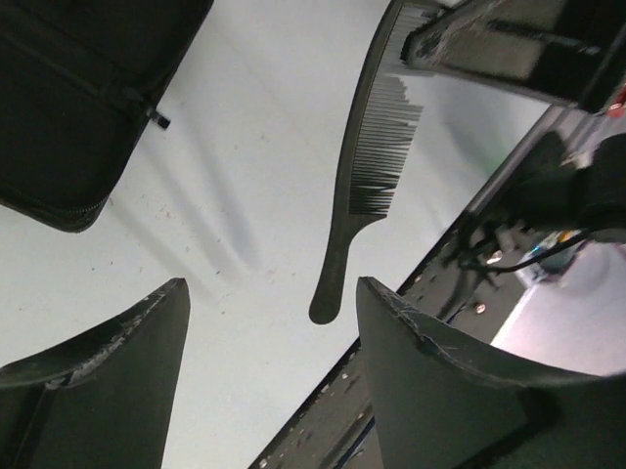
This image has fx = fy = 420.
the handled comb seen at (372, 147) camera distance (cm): 22.0
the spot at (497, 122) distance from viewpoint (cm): 47.7
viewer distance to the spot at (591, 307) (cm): 54.6
